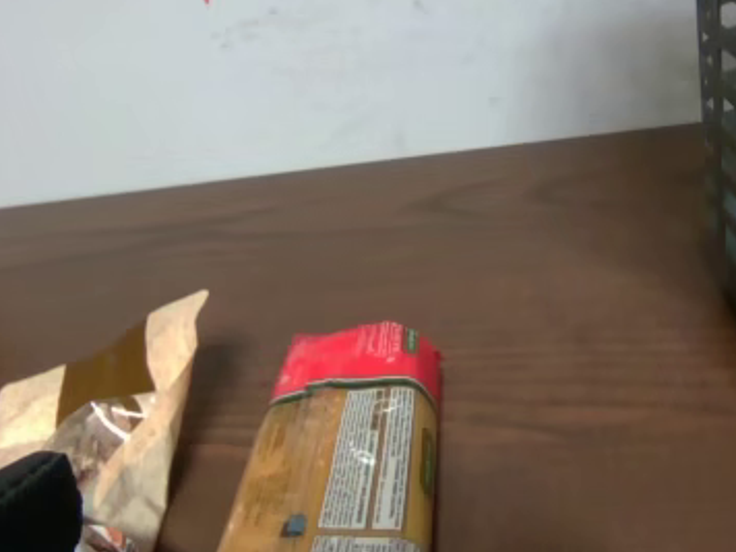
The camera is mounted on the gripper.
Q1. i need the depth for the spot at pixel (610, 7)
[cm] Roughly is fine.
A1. 54 centimetres

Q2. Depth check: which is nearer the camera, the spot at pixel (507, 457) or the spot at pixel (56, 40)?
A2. the spot at pixel (507, 457)

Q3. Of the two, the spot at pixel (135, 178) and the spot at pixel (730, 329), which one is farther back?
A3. the spot at pixel (135, 178)

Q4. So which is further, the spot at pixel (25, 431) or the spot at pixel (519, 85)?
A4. the spot at pixel (519, 85)

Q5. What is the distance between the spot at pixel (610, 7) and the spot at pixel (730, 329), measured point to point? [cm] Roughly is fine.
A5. 31 centimetres

